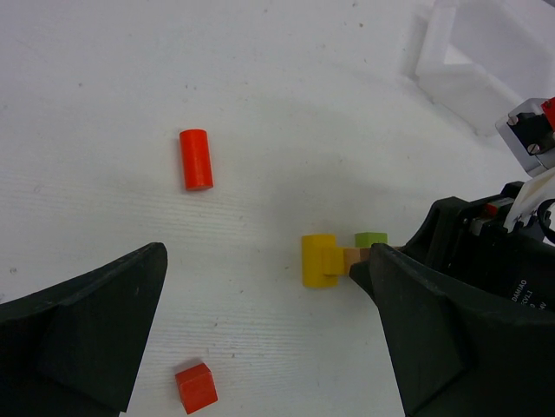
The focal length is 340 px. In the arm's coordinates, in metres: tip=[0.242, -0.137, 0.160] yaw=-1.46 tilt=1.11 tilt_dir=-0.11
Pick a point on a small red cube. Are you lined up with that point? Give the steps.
Small red cube: pixel (195, 382)
Going straight down, the gripper lands at: (197, 276)
Error right in the picture ≈ 0.000 m
Error up in the picture ≈ -0.081 m
Picture right, in the arm's axes = (cos(yaw), sin(yaw)) = (cos(-1.46), sin(-1.46)) = (0.111, -0.994)
Picture up, in the arm's axes = (-sin(yaw), cos(yaw)) = (0.994, 0.111)
Move = error right × picture right + error up × picture up = 0.000 × (0.111, -0.994) + (-0.081) × (0.994, 0.111) = (-0.081, -0.009) m
New position = tip + move = (0.242, -0.137) + (-0.081, -0.009) = (0.161, -0.146) m
Length of the move = √((-0.081)² + (-0.009)²) = 0.081 m
Lined up (within 0.02 m)? 0.081 ≥ 0.02, so no
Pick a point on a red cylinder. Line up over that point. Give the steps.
Red cylinder: pixel (195, 154)
Going straight down, the gripper lands at: (197, 276)
Error right in the picture ≈ -0.012 m
Error up in the picture ≈ 0.102 m
Picture right, in the arm's axes = (cos(yaw), sin(yaw)) = (cos(-1.46), sin(-1.46)) = (0.111, -0.994)
Picture up, in the arm's axes = (-sin(yaw), cos(yaw)) = (0.994, 0.111)
Move = error right × picture right + error up × picture up = -0.012 × (0.111, -0.994) + 0.102 × (0.994, 0.111) = (0.100, 0.023) m
New position = tip + move = (0.242, -0.137) + (0.100, 0.023) = (0.342, -0.114) m
Length of the move = √(0.100² + 0.023²) = 0.103 m
Lined up before the move (within 0.02 m)? 0.103 ≥ 0.02, so no
